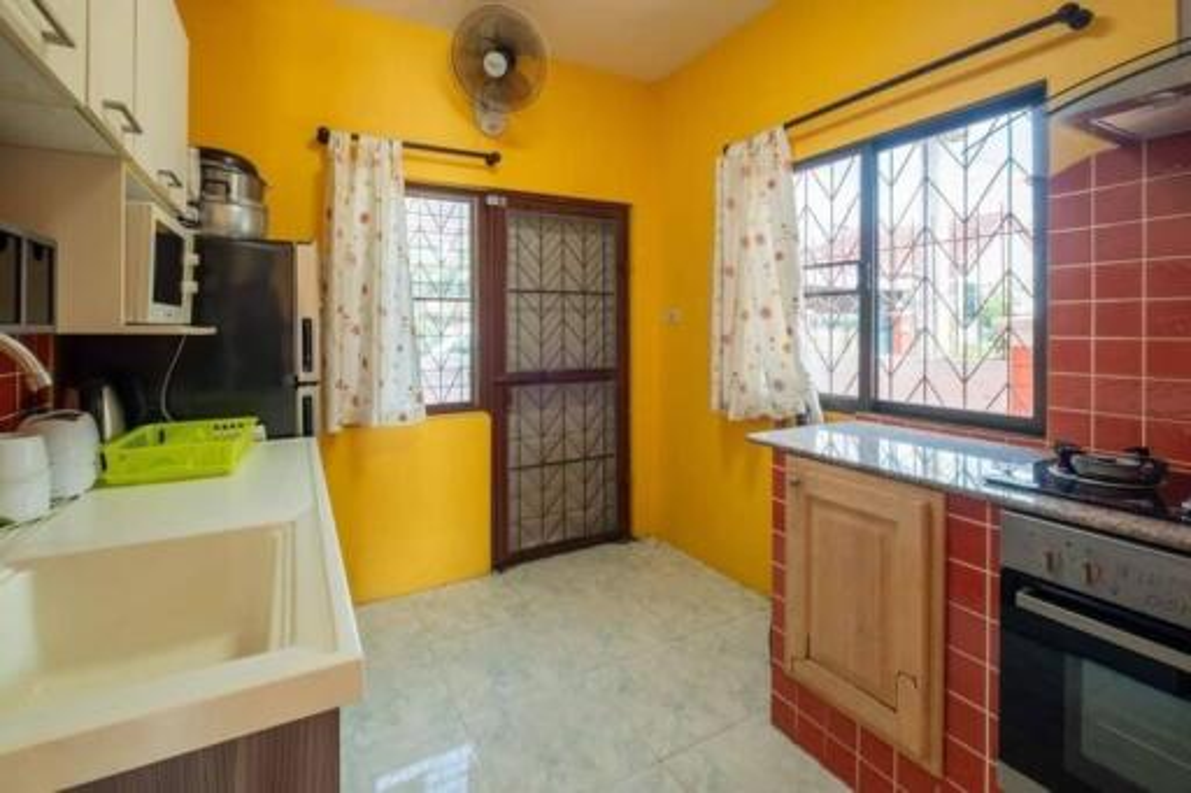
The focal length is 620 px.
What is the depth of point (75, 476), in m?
1.445
